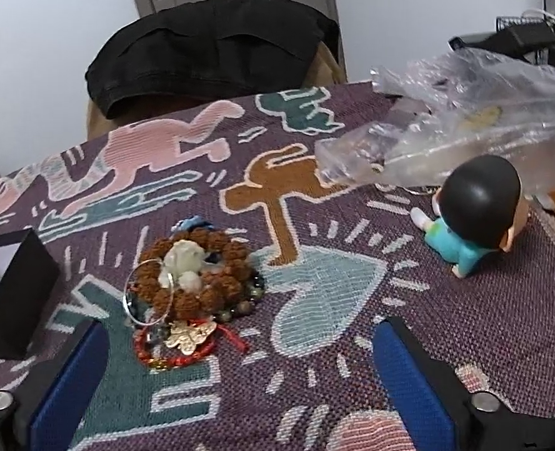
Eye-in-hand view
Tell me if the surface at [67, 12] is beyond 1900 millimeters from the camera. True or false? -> False.
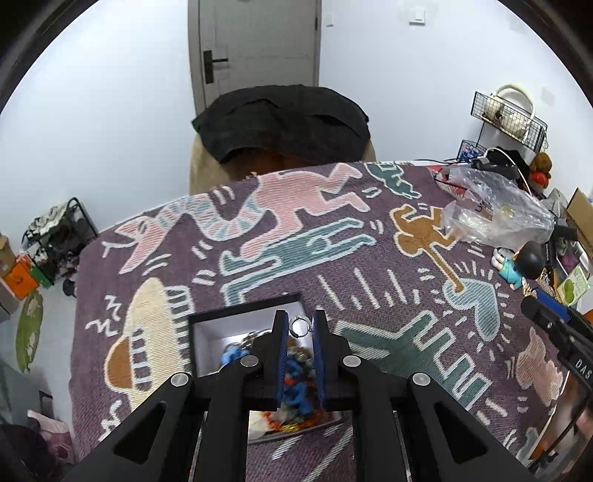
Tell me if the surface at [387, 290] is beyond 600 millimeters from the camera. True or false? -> False.
